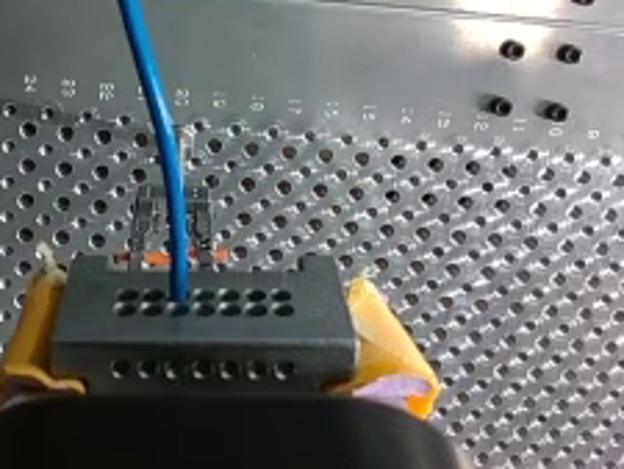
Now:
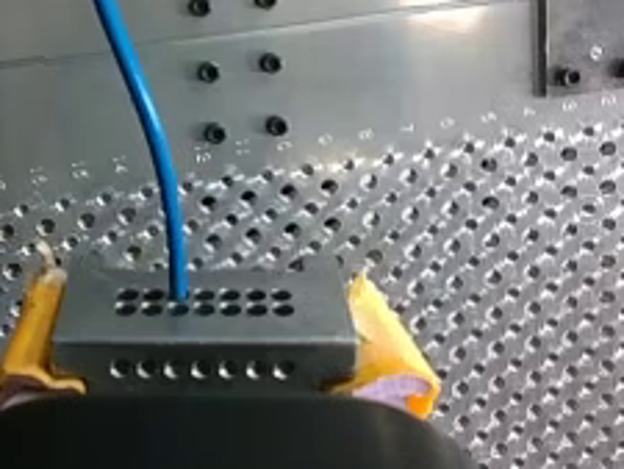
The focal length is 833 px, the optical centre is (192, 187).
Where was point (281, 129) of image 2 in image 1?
[562, 116]
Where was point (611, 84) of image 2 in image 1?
out of view
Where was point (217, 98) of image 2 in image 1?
[514, 76]
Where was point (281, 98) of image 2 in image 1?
[570, 88]
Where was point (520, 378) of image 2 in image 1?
out of view
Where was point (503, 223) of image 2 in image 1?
out of view
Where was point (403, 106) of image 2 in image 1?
out of view
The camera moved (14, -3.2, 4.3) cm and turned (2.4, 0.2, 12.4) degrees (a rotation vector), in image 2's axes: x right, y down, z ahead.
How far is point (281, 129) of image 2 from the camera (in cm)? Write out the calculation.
Same point in image 1: (562, 116)
Lens distortion: small
Without the rotation = (562, 116) rotated by (-2.4, -0.2, -12.4) degrees = (537, 74)
Shift in x = 537 - 281 = 256 px
Pixels from centre = 537 - 192 = 345 px
Depth = (focal length * move right - pixels from centre * move ahead) / shift = (833 * 14 - 345 * 4.3) / 256 = (11662 - 1483.5) / 256 = 10178.5 / 256 = 39.8 cm
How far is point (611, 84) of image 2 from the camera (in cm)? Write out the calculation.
Same point in image 1: out of view, so can't triangulate
Depth ~ 40.2 cm
